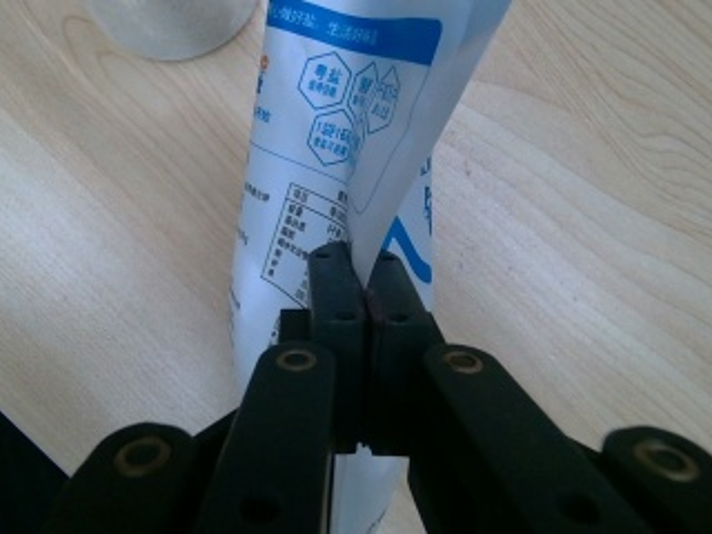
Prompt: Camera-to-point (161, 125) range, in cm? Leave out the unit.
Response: 20.2

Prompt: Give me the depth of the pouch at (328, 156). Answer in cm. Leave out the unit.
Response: 12.1

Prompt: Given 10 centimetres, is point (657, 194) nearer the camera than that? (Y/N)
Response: N.

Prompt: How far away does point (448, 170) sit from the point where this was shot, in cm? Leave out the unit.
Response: 22.0

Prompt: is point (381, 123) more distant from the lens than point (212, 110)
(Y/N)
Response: N.

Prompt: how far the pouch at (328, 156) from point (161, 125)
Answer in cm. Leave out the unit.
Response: 11.7

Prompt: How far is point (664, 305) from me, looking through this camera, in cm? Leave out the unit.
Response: 23.3

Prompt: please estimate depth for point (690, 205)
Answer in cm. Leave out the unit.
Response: 23.7

